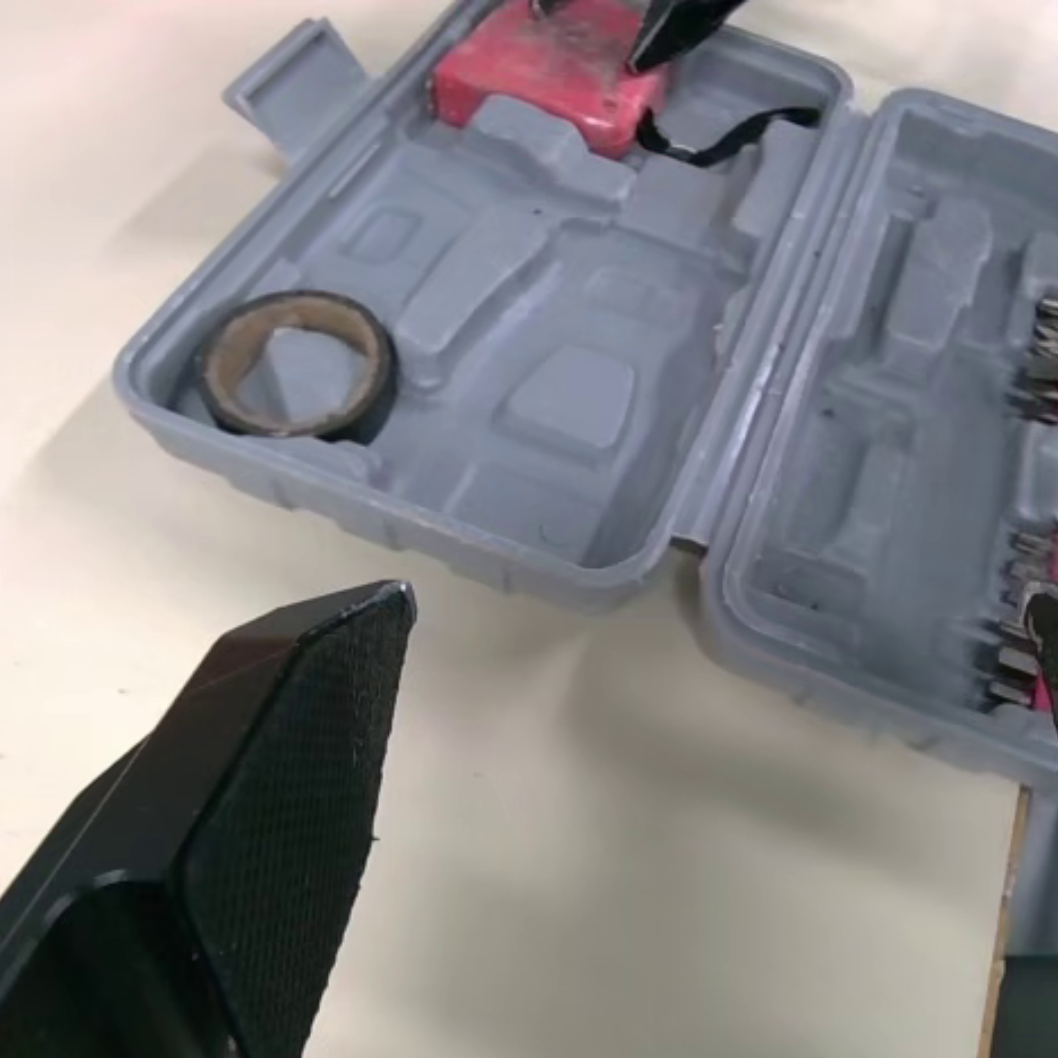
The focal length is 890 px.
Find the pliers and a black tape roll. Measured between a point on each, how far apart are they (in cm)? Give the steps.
Pliers: pixel (678, 39), depth ≈ 25.3 cm
Black tape roll: pixel (232, 350), depth ≈ 20.1 cm
Gap across the image ≈ 14.4 cm
Depth gap = 25.3 - 20.1 = 5.2 cm
Straight-line distance = sqrt(gap across the image^2 + depth gap^2) = sqrt(14.4^2 + 5.2^2) = 15.3 cm
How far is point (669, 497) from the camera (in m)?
0.184
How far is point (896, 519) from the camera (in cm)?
20.4
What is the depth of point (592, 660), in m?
0.182
